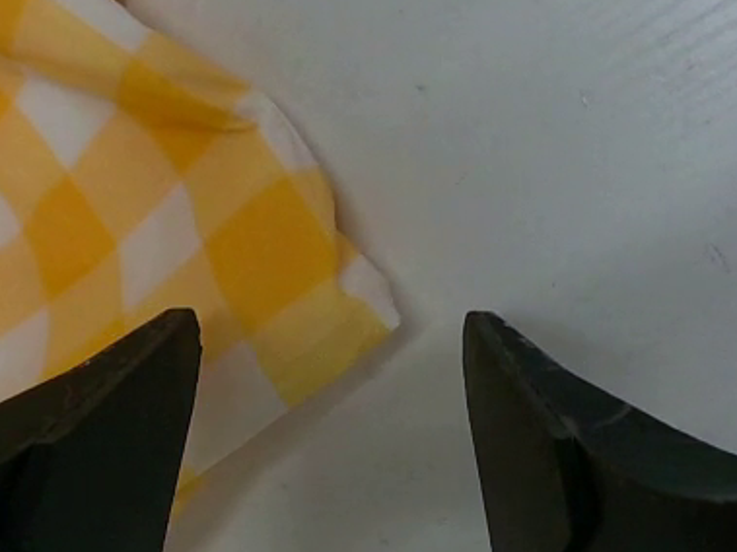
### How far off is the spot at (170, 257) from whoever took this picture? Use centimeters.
18.5

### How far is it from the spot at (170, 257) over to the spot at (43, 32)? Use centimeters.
6.1

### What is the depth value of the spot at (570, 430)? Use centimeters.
8.6

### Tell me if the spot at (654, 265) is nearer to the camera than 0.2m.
Yes.

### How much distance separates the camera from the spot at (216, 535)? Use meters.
0.212

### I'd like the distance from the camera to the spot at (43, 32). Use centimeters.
17.7

